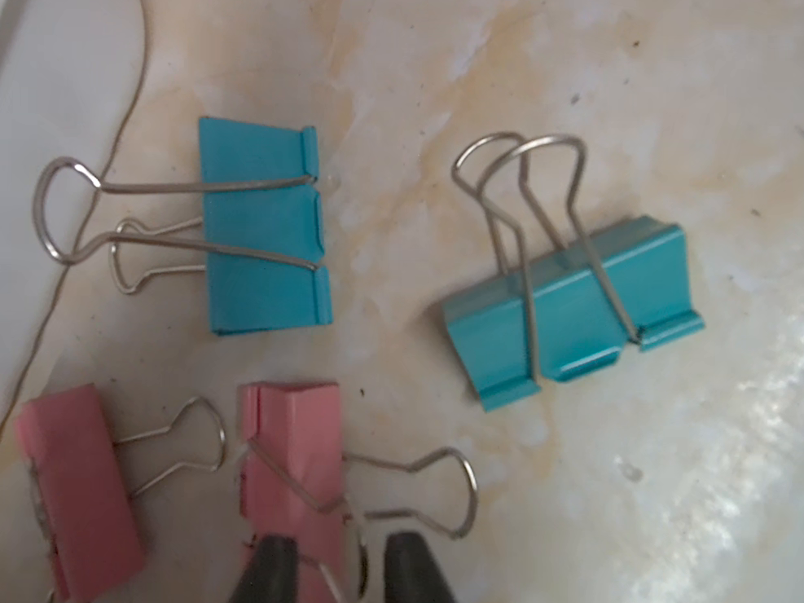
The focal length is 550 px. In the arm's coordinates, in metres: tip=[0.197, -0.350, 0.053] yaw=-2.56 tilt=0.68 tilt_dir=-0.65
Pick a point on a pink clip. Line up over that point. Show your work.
Pink clip: at (60, 424)
Where the gripper would land: (332, 568)
Error right in the image ≈ -0.084 m
Error up in the image ≈ 0.018 m
Image right, in the arm's axes = (cos(yaw), sin(yaw)) = (cos(-2.56), sin(-2.56)) = (-0.836, -0.549)
Image up, in the arm's axes = (-sin(yaw), cos(yaw)) = (0.549, -0.836)
Move = error right × image right + error up × image up = -0.084 × (-0.836, -0.549) + 0.018 × (0.549, -0.836) = (0.080, 0.031) m
Target = tip + move = (0.197, -0.350) + (0.080, 0.031) = (0.277, -0.319) m
Distance to move = √(0.080² + 0.031²) = 0.086 m
Already lined up (within 0.02 m)? 0.086 ≥ 0.02, so no
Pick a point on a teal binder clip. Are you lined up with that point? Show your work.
Teal binder clip: at (555, 315)
Where the gripper would land: (332, 568)
Error right in the image ≈ 0.042 m
Error up in the image ≈ 0.042 m
Image right, in the arm's axes = (cos(yaw), sin(yaw)) = (cos(-2.56), sin(-2.56)) = (-0.836, -0.549)
Image up, in the arm's axes = (-sin(yaw), cos(yaw)) = (0.549, -0.836)
Move = error right × image right + error up × image up = 0.042 × (-0.836, -0.549) + 0.042 × (0.549, -0.836) = (-0.012, -0.058) m
Target = tip + move = (0.197, -0.350) + (-0.012, -0.058) = (0.185, -0.408) m
Distance to move = √((-0.012)² + (-0.058)²) = 0.059 m
Lined up (within 0.02 m)? 0.059 ≥ 0.02, so no
